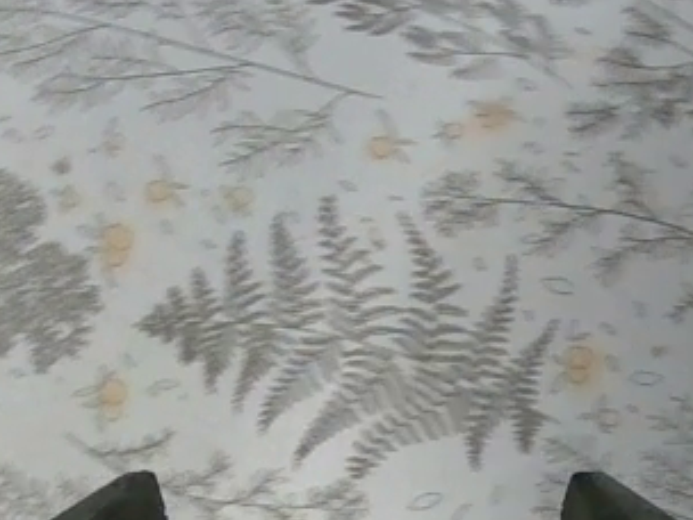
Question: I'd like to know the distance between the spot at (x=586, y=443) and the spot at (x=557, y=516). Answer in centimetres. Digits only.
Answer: 2.8

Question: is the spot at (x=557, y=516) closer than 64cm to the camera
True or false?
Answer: true

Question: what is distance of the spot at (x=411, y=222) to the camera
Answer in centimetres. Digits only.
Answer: 36.8

